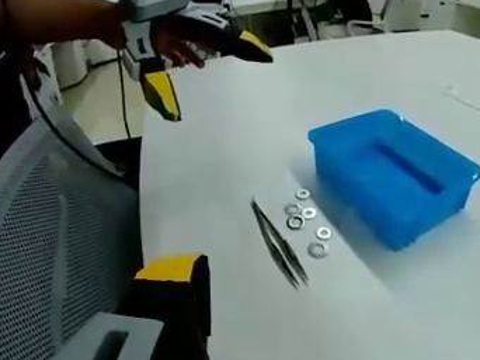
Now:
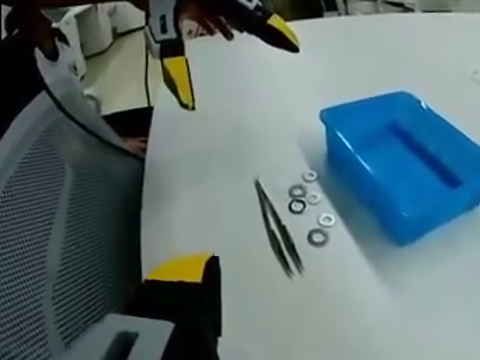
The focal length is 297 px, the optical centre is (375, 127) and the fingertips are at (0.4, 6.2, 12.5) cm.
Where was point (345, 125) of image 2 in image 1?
[333, 144]
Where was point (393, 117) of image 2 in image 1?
[376, 134]
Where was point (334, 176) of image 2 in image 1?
[326, 192]
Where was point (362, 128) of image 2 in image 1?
[349, 146]
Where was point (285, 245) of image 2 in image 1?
[287, 258]
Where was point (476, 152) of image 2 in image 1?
[457, 159]
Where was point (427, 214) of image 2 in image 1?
[417, 220]
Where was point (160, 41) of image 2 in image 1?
[140, 60]
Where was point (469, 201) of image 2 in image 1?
[454, 205]
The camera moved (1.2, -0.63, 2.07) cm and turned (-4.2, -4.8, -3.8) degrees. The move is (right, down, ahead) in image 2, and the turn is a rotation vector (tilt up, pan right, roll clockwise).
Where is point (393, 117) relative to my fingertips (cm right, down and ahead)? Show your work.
Same point in image 1: (376, 134)
Lens distortion: small
With the camera's turn undone = (376, 134) rotated by (4.2, 4.8, 3.8) degrees = (401, 113)
Disparity in x = 401 − 393 = 8 px, too small to triangulate
Depth by eye ≈ 38.0 cm
Right of the camera = (x − centre x) × depth ÷ focal length = (393 − 375) × 38.0 ÷ 297 = 2.3 cm
Down from the camera = (y − centre y) × depth ÷ focal length = (117 − 127) × 38.0 ÷ 297 = -1.3 cm
From the fingertips = (right, down, depth) − fingertips = (2.3, -1.3, 38.0) − (0.4, 6.2, 12.5) = (1.9, -7.5, 25.5) cm
Between the fingers? no
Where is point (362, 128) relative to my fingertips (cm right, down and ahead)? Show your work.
Same point in image 1: (349, 146)
Lens distortion: too large to triangulate
Depth by eye ≈ 36.1 cm
Right of the camera = (x − centre x) × depth ÷ focal length = (362 − 375) × 36.1 ÷ 297 = -1.6 cm
Down from the camera = (y − centre y) × depth ÷ focal length = (128 − 127) × 36.1 ÷ 297 = 0.1 cm
From the fingertips = (right, down, depth) − fingertips = (-1.6, 0.1, 36.1) − (0.4, 6.2, 12.5) = (-2.0, -6.1, 23.6) cm
Between the fingers? no
